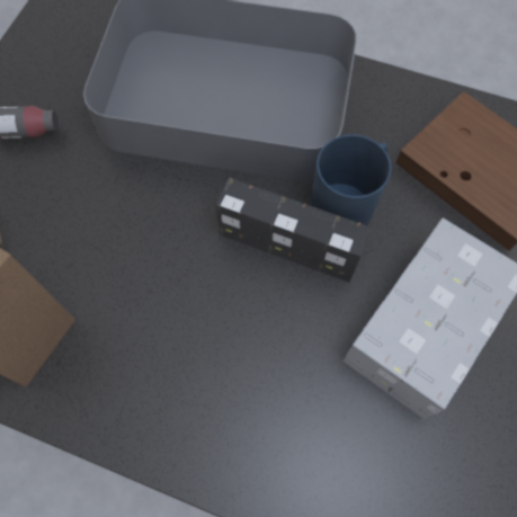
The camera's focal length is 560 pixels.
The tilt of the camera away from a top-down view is 23°.
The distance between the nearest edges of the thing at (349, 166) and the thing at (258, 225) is 11 mm.
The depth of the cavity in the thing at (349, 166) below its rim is 112 mm.
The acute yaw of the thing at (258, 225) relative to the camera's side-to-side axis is 22°.
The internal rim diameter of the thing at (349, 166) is 85 mm.
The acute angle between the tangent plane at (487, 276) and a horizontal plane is 0°.
